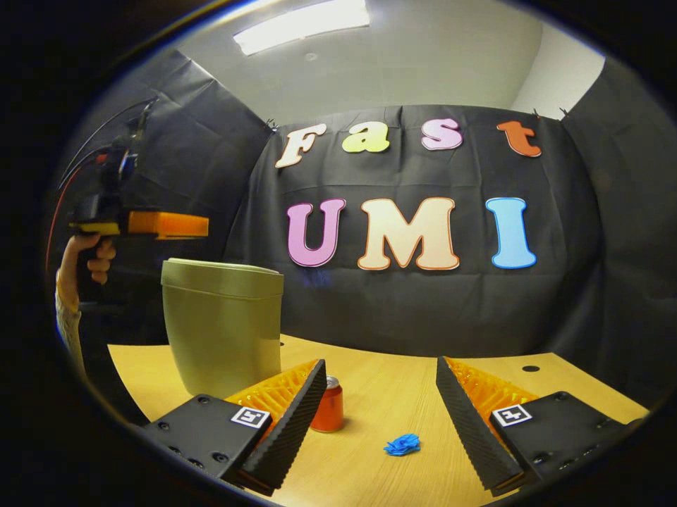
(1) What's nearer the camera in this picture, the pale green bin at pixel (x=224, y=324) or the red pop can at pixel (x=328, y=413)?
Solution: the red pop can
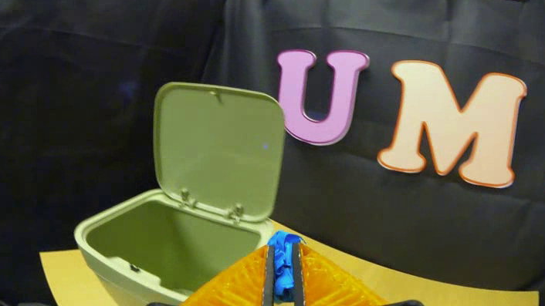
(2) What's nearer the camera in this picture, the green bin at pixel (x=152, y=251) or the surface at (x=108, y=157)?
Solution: the green bin at pixel (x=152, y=251)
